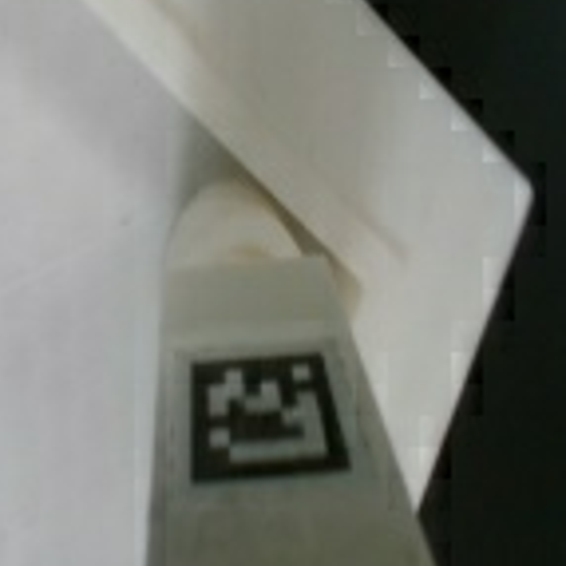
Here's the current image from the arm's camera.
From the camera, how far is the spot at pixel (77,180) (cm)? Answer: 14.5 cm from the camera.
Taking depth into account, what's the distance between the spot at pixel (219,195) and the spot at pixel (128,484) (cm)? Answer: I'd say 5.0 cm.
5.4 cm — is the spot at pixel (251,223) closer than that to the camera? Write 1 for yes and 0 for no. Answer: 0
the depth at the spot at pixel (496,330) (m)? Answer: Approximately 0.175 m.
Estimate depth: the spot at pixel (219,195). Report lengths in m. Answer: The depth is 0.143 m.
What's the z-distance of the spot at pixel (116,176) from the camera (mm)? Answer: Roughly 147 mm.
